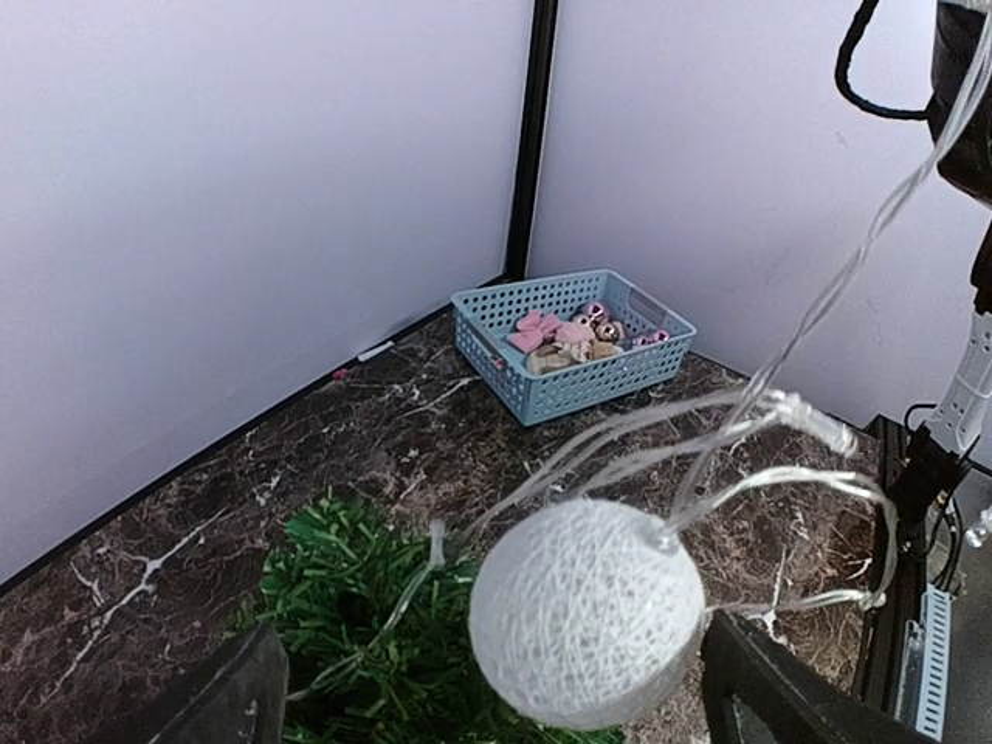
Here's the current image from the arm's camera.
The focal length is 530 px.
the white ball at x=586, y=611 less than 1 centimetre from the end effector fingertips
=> no
